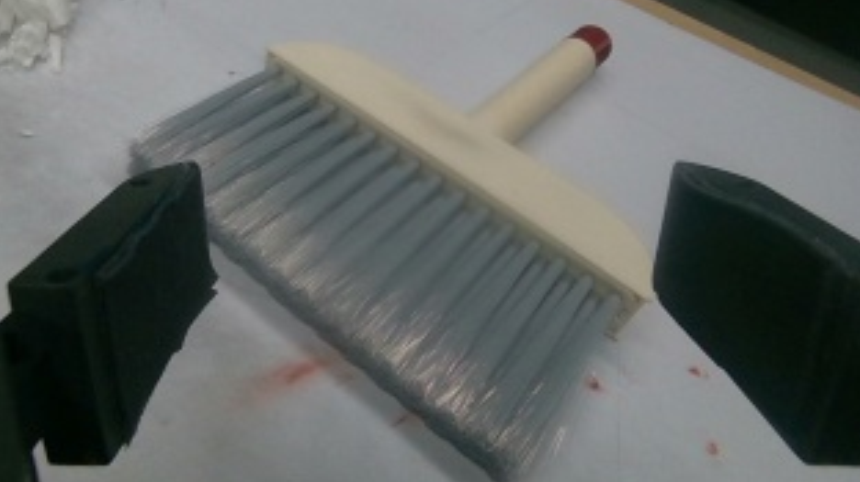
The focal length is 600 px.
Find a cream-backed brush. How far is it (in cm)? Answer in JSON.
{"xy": [423, 221], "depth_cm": 19.1}
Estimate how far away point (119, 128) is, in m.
0.21
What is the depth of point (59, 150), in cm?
19.5
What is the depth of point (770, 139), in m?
0.33
